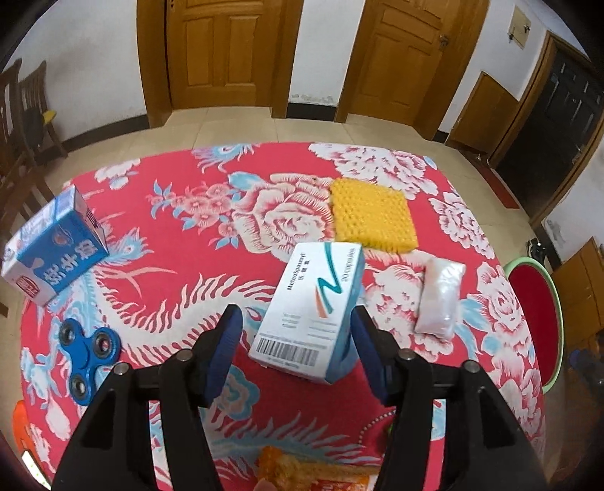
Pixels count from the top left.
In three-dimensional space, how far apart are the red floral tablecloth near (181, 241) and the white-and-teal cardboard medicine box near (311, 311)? 123 millimeters
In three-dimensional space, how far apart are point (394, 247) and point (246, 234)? 130 millimeters
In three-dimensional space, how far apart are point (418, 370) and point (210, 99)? 1899 millimeters
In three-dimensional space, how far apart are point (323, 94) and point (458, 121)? 1299 millimeters
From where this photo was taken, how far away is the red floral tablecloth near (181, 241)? 177 millimeters
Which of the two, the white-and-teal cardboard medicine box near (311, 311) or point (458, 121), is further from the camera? point (458, 121)
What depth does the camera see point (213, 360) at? 76 millimeters
